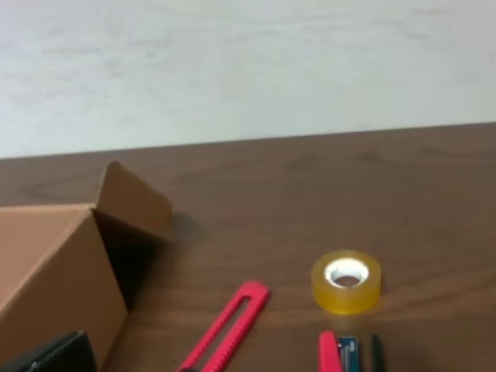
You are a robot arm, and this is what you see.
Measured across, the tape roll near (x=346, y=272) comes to 0.051 m.
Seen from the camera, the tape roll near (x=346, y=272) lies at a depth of 0.357 m.
